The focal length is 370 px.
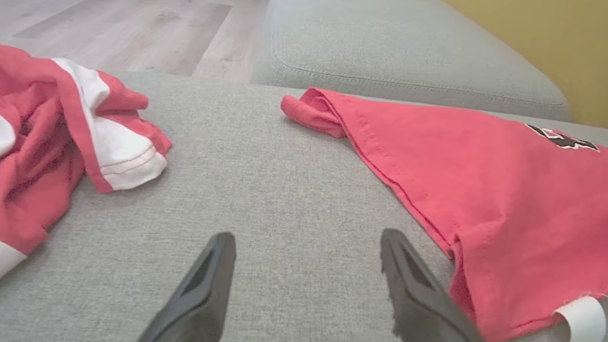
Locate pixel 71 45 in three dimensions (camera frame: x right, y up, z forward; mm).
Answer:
(-886, 477, 1441)

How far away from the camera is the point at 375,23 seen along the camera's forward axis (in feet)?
2.412

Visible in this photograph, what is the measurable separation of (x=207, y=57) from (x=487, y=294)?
1.514m

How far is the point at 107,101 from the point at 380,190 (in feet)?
0.650

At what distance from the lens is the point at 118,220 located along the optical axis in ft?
0.699

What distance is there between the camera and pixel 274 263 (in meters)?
0.198

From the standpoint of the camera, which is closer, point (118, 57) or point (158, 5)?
point (118, 57)

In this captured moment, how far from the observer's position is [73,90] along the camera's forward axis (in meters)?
0.222

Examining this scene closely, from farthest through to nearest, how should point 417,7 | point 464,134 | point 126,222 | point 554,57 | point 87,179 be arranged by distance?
point 417,7, point 554,57, point 464,134, point 87,179, point 126,222

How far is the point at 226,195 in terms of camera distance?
0.782 ft

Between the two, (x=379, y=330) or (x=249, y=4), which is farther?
(x=249, y=4)

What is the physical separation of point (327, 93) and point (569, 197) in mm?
198

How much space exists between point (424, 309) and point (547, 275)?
0.564ft

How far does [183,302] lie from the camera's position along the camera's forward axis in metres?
0.078

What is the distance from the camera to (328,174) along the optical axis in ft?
0.886

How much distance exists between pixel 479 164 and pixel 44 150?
27.7 cm

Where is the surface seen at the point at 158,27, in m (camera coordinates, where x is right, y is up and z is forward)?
(-0.665, 0.656, 1.759)

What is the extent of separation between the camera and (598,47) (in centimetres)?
66.6

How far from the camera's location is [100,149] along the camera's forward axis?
218 mm

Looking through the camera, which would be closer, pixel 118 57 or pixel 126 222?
pixel 126 222

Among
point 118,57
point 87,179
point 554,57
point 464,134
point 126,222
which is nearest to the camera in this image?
point 126,222

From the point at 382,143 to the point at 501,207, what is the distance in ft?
0.330

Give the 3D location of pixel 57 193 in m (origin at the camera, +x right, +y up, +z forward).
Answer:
(-0.145, -0.013, 0.215)
